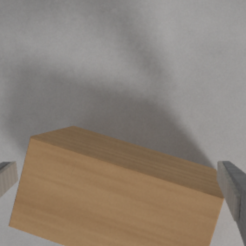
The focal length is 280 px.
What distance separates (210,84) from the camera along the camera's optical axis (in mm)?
163

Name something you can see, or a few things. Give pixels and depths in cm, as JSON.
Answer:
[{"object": "block", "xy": [114, 196], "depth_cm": 13.2}]

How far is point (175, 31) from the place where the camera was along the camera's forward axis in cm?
16.5

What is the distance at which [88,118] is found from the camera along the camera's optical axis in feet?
0.603

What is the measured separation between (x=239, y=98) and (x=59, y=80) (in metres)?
0.113

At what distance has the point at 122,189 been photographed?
0.131 metres

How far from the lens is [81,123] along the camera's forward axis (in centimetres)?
18.5

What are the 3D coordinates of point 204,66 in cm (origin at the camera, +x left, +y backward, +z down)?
(-4.9, -16.2, -3.4)

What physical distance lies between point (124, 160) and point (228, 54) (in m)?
0.087

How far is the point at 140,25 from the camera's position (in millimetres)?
170

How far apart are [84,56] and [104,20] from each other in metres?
0.025

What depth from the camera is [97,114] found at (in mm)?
182

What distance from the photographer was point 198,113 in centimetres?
16.6

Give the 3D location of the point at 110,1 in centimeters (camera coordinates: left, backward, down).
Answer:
(0.8, -17.3, -7.5)
